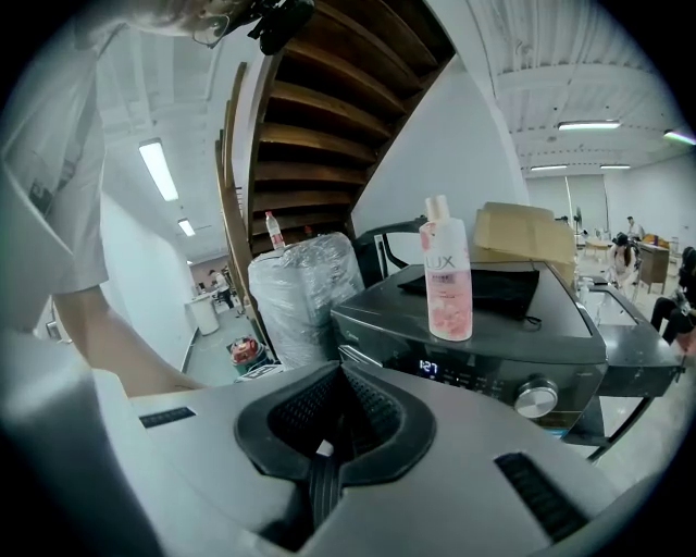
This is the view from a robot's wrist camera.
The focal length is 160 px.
Where in the image do you see a control panel, and how far from the camera (in cm)?
(479,374), 18.4 cm
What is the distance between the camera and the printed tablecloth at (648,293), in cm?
No printed tablecloth in view, so I can't say.
Distance between the point at (372,263) and the point at (214,343) please
Answer in cm.
297.2 cm
